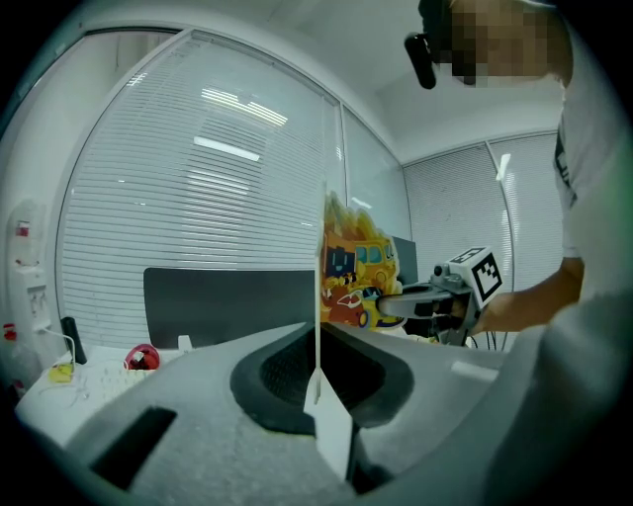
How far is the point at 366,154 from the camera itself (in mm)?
1136

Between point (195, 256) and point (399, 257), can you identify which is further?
point (399, 257)

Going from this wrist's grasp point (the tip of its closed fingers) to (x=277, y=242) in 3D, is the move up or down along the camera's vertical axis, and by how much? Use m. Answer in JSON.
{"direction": "up", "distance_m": 0.083}

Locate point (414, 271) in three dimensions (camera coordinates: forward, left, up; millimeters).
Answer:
(1202, -898, -192)

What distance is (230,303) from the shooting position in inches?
16.58

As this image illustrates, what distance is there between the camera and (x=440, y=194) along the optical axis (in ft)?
4.59

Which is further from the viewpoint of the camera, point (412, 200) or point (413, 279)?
point (412, 200)

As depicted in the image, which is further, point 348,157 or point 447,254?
point 447,254

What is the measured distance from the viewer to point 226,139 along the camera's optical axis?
0.45 metres

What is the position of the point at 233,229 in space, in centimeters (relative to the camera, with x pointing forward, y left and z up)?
(47.0, 27.8, 7.0)

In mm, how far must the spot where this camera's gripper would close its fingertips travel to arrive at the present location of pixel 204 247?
468

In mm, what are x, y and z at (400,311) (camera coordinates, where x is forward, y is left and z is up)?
(184, -118, -86)

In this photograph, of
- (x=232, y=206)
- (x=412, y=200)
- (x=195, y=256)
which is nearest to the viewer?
(x=195, y=256)

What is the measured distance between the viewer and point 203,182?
0.40 meters

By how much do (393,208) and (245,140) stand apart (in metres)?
1.39

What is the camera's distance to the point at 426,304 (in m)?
0.17

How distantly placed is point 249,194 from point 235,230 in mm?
149

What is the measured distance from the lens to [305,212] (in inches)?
26.39

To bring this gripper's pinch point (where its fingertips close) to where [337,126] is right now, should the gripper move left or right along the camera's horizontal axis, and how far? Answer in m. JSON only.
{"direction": "right", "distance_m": 0.153}

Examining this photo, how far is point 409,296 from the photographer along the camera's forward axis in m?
0.18

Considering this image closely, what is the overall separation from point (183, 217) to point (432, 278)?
0.65 m

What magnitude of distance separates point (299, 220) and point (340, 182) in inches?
16.46

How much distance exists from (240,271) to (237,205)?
0.23m

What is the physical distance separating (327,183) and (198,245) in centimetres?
68.0

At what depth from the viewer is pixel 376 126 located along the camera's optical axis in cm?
133.4

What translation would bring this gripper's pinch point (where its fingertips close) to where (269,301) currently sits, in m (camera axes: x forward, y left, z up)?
(0.395, 0.173, -0.132)

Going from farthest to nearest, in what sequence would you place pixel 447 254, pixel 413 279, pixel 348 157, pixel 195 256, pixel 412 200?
pixel 412 200 → pixel 447 254 → pixel 413 279 → pixel 348 157 → pixel 195 256
